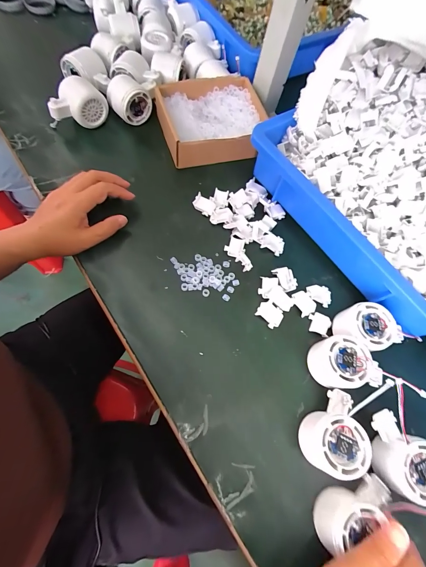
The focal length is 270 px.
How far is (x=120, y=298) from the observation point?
351mm

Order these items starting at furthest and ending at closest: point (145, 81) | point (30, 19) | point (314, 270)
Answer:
point (30, 19)
point (145, 81)
point (314, 270)

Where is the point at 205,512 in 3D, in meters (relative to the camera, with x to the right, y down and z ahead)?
(-0.011, 0.350, 0.408)

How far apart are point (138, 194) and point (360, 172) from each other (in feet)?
1.062

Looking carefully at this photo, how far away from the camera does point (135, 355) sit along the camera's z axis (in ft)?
1.063

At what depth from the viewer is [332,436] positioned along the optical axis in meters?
0.275

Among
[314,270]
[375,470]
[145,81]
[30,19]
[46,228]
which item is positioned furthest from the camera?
[30,19]

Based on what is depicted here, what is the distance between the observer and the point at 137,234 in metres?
0.387

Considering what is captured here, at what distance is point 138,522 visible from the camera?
1.270ft

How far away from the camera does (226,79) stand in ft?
1.511

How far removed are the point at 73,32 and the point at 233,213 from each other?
1.829ft

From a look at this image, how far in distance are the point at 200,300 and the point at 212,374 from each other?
9.6 centimetres

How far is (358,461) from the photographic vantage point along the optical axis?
10.55 inches

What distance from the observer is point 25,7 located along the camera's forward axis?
0.549 meters

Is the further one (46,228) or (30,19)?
(30,19)

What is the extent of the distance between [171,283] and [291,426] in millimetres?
232

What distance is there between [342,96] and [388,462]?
1.486 ft

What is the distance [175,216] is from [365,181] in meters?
0.276

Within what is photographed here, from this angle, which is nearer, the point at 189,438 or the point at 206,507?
the point at 189,438

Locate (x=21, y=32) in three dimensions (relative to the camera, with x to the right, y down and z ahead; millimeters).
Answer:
(-392, -515, 550)

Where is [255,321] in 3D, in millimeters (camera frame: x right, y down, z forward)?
(57, 52, 361)

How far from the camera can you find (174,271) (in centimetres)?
37.3

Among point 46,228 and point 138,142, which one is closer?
point 46,228
